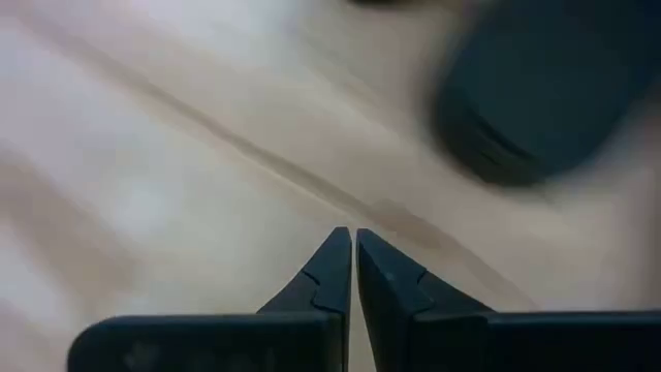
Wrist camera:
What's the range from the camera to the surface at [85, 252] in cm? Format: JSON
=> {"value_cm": 13.6}
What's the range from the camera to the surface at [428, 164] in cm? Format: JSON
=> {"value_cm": 14.3}
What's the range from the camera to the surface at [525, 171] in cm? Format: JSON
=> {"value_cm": 14.0}
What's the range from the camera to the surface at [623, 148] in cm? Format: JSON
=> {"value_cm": 14.2}
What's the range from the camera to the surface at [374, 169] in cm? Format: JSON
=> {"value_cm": 14.2}
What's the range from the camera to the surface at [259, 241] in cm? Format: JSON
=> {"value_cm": 13.6}
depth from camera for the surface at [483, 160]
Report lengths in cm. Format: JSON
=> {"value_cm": 14.2}
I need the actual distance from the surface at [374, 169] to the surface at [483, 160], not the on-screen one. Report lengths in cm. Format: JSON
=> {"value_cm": 4.7}
